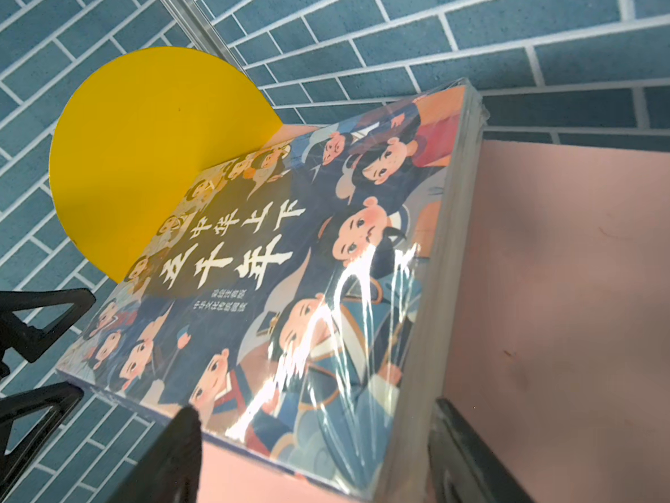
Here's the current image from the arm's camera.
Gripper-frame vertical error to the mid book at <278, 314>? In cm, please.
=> Down: 2.0 centimeters
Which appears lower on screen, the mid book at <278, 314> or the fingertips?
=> The fingertips
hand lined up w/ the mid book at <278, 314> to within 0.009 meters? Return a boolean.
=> False
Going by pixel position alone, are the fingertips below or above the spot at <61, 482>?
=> Above
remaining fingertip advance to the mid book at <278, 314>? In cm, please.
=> 5.9 centimeters
